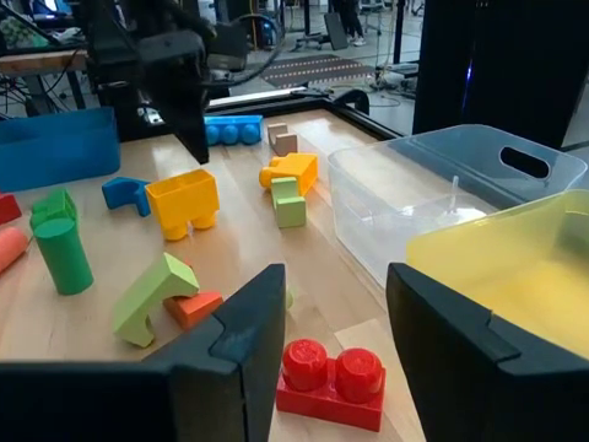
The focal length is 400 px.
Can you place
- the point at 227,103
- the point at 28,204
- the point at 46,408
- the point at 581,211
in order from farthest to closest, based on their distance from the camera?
the point at 227,103 → the point at 28,204 → the point at 581,211 → the point at 46,408

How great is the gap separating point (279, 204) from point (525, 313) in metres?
0.233

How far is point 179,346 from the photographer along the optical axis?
0.209 ft

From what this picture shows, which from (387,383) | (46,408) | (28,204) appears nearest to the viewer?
(46,408)

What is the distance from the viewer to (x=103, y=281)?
0.348m

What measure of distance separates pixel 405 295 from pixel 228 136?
0.570 meters

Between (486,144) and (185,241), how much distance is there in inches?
13.02

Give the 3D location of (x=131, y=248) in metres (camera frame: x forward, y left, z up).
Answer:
(0.388, 0.158, -0.027)

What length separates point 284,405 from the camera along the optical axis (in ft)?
0.781

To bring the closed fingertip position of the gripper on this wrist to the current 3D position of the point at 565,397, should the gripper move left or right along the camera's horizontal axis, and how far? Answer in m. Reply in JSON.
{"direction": "right", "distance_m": 0.020}

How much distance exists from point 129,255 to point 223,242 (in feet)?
0.292

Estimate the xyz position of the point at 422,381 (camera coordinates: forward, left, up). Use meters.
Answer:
(0.085, -0.027, -0.034)

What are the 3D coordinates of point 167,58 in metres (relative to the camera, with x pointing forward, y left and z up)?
(0.332, 0.106, 0.135)

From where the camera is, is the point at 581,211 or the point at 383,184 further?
the point at 383,184

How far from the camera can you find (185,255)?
0.375 metres

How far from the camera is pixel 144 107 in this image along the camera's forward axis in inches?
28.12

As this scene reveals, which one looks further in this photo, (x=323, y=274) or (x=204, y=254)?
(x=204, y=254)

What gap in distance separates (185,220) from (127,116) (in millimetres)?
381

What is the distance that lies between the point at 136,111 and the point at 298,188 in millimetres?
419

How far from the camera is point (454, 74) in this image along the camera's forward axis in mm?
2038

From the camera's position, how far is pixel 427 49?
206.7 cm

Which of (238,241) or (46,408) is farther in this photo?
(238,241)

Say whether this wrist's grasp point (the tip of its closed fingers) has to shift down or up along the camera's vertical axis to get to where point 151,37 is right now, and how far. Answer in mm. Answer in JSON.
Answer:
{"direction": "up", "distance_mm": 172}

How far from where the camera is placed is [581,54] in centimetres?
191.7

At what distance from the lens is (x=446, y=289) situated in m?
0.087

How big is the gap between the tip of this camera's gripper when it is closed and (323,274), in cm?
23.6

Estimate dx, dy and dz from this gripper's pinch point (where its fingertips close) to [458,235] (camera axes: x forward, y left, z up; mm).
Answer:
(191, -112, 8)
